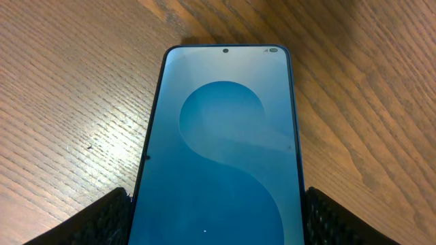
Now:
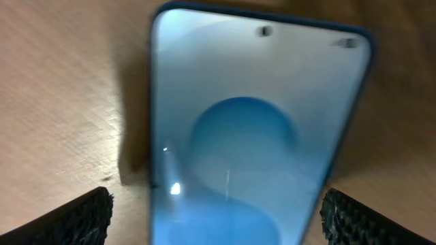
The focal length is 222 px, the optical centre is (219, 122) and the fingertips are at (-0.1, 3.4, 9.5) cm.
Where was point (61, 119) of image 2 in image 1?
[60, 110]
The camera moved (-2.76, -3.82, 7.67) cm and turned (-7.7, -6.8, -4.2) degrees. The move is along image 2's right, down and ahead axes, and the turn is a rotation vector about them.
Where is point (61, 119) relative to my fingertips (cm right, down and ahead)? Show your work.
In image 1: (60, 110)
Lens distortion: small
Corrected for the turn = (60, 110) rotated by (7.7, 6.8, 4.2) degrees = (97, 72)
Disparity in y = 72 - 119 = -47 px
Pixels from centre = 72 - 122 = -50 px
Depth = (focal length * move down - pixels from centre * move ahead) / disparity = (222 * (-3.82) - (-50) * 7.67) / (-47) = (-848.04 - (-383.5)) / (-47) = -464.54 / (-47) = 9.9 cm
Right of the camera = (x - centre x) * depth / focal length = (61 - 219) * 9.9 / 222 = -7.0 cm
Down from the camera = (y - centre y) * depth / focal length = (119 - 122) * 9.9 / 222 = -0.1 cm
From the fingertips = (right, down, depth) - fingertips = (-7.0, -0.1, 9.9) - (-0.1, 3.4, 9.5) = (-6.9, -3.5, 0.4) cm
Would closing now pinch that exact spot? no
